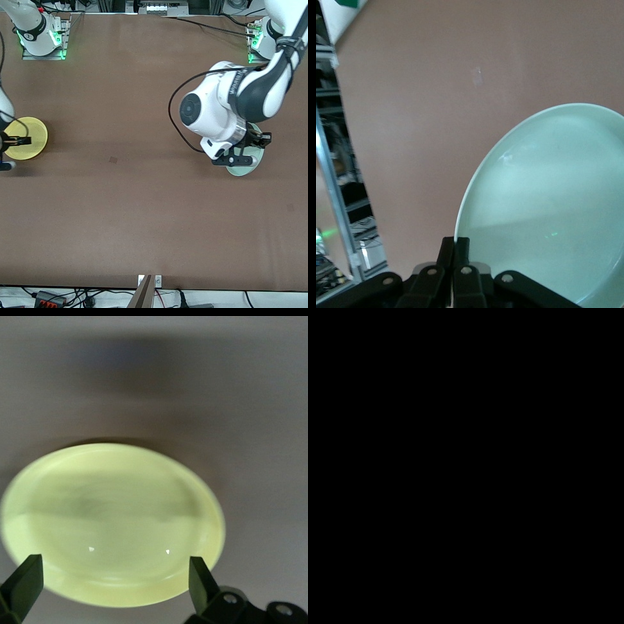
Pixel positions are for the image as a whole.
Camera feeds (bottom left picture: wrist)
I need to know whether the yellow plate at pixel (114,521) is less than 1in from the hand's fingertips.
Nope.
